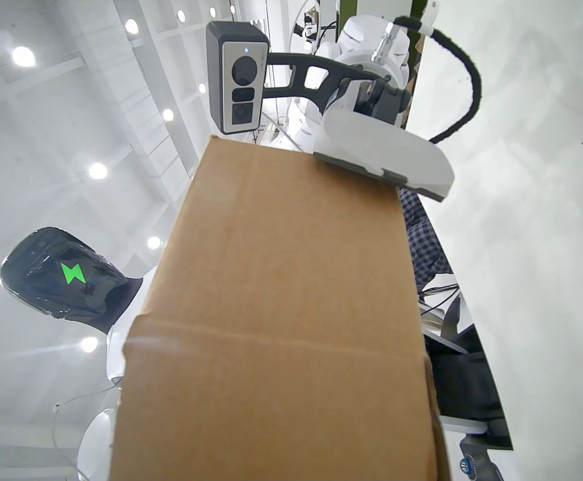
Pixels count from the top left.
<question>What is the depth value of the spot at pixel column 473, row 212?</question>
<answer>0.30 metres</answer>
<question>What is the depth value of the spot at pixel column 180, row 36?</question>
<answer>4.44 metres</answer>
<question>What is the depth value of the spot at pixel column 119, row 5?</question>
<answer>3.27 metres</answer>
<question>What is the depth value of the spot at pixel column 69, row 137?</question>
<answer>3.19 metres</answer>
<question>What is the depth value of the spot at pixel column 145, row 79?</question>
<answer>4.10 metres</answer>
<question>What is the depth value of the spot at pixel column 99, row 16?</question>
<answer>3.10 metres</answer>
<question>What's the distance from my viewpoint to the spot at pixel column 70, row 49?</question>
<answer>3.03 metres</answer>
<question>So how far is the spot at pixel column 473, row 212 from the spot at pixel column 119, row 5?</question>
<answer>5.79 metres</answer>
